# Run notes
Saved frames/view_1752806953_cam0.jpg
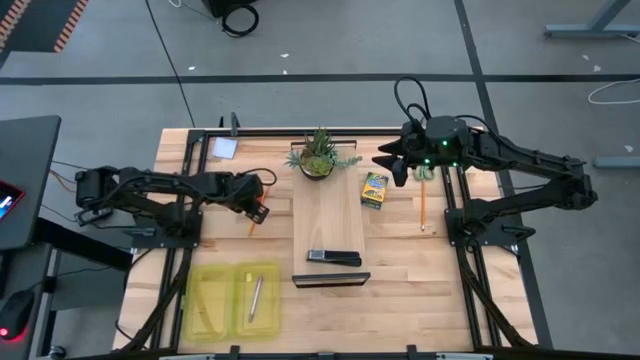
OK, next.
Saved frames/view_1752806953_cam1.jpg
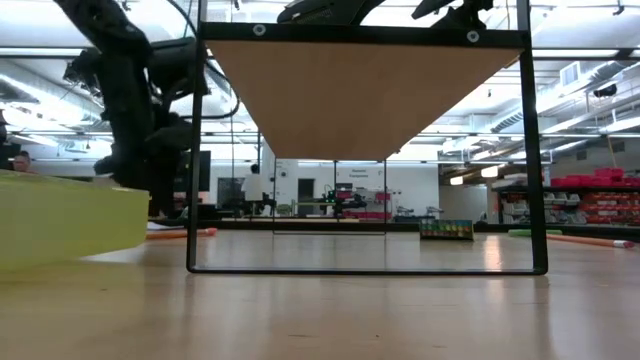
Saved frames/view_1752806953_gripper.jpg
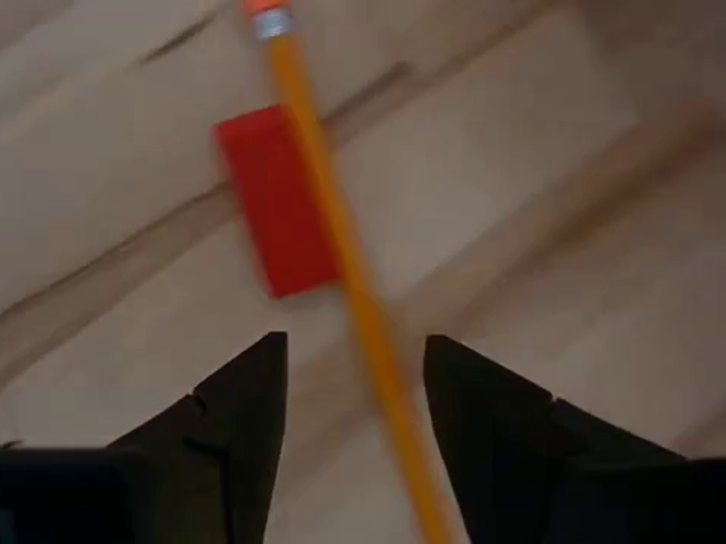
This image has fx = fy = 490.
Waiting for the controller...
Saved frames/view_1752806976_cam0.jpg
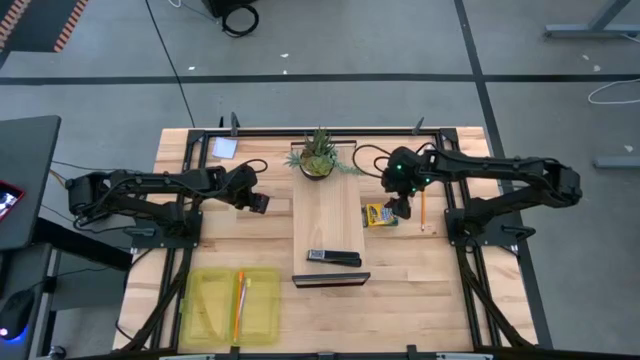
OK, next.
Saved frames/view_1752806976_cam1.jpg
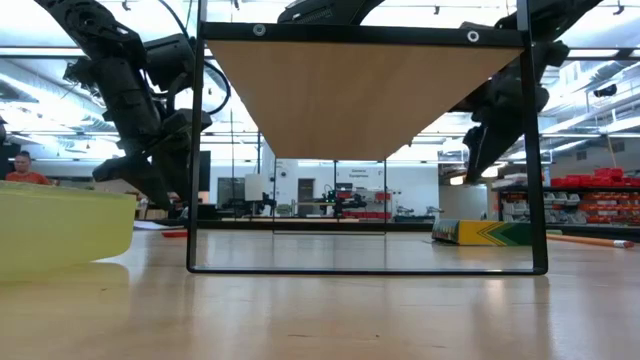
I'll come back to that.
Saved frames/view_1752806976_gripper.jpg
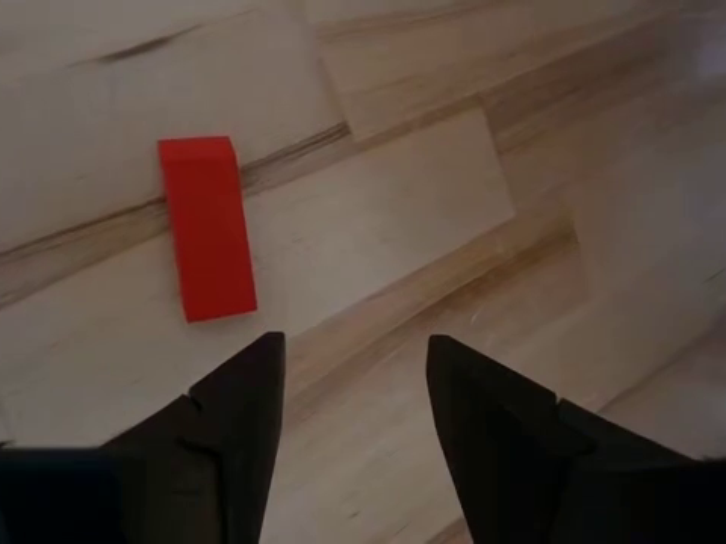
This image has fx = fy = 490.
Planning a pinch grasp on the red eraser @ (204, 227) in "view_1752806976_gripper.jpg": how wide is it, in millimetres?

20 mm or so.

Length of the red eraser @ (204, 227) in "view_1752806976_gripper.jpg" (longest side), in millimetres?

Estimated 50 mm.

